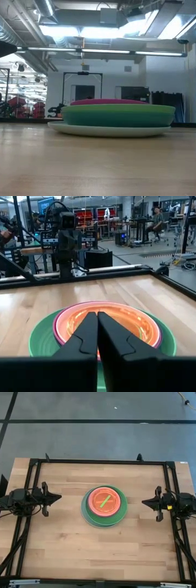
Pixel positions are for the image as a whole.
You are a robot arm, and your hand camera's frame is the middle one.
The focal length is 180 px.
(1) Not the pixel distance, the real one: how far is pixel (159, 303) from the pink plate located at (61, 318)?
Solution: Approx. 31.3 cm.
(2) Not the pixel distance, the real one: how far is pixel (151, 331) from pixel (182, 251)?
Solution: Approx. 447.7 cm.
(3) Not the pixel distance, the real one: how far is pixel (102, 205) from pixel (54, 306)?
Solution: Approx. 512.8 cm.
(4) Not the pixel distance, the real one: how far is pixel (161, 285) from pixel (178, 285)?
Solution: Approx. 6.5 cm.
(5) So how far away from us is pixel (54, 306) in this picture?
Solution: Approx. 53.7 cm.
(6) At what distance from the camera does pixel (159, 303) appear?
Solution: Approx. 53.0 cm.
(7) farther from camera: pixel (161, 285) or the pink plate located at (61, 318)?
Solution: Pixel (161, 285).
